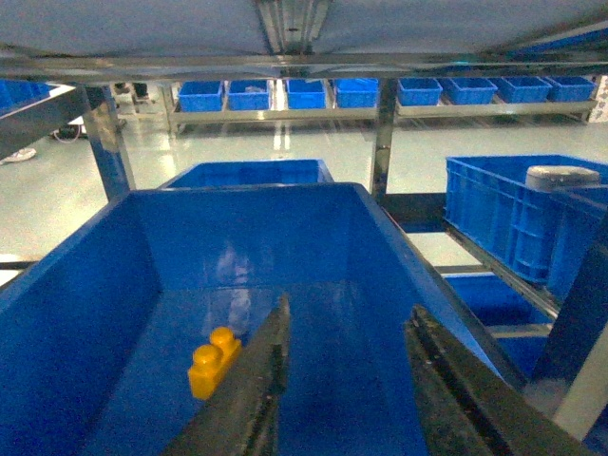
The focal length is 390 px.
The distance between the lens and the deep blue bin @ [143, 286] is 56 cm.
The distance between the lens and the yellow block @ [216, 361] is 40 cm.
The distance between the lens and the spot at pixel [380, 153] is 97 cm.
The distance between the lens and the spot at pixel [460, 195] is 94 cm.
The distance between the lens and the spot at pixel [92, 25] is 26 cm.
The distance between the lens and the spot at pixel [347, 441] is 37 cm.
